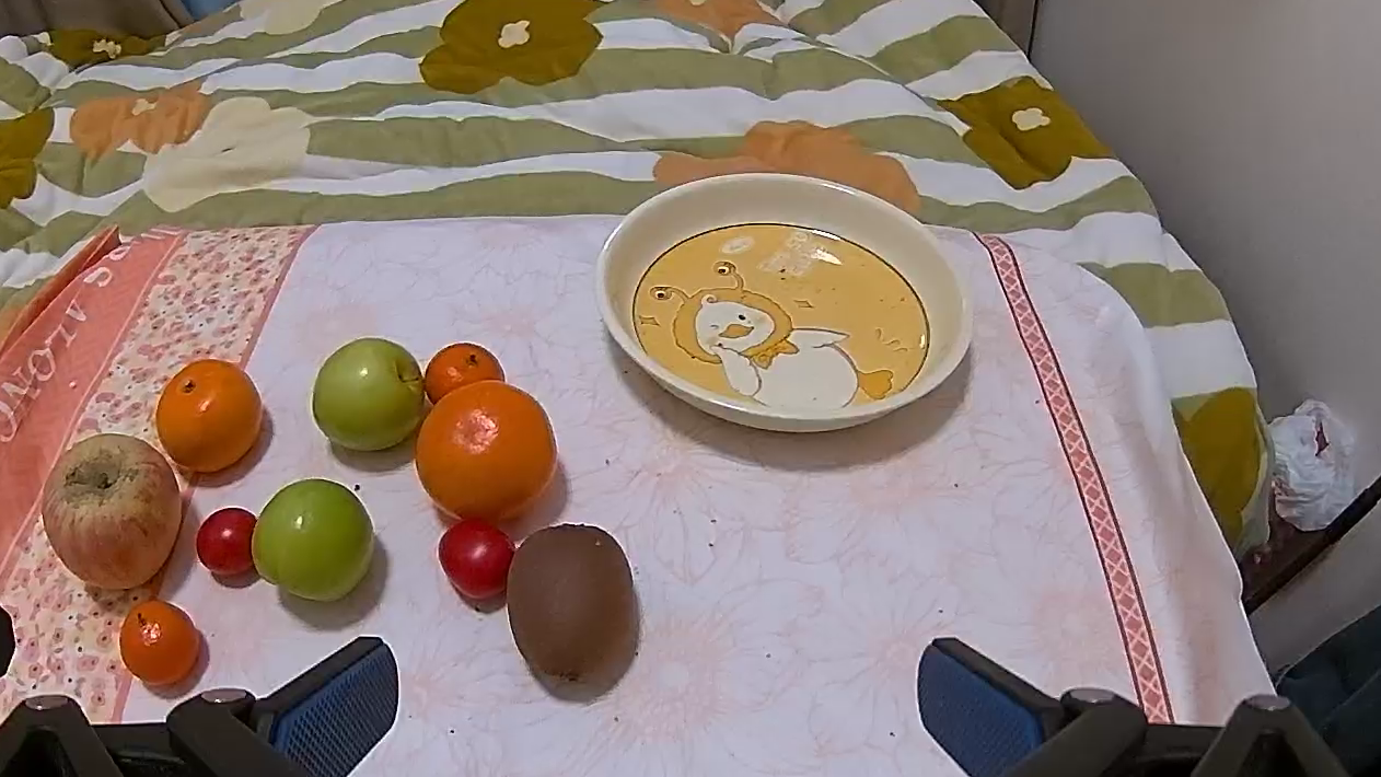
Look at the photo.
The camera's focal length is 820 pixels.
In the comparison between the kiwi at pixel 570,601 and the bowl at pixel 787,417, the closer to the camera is the kiwi.
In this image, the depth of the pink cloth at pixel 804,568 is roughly 0.346 m.
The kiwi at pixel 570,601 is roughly 0.050 m across.
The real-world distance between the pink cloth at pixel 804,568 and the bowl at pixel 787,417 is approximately 0.066 m.
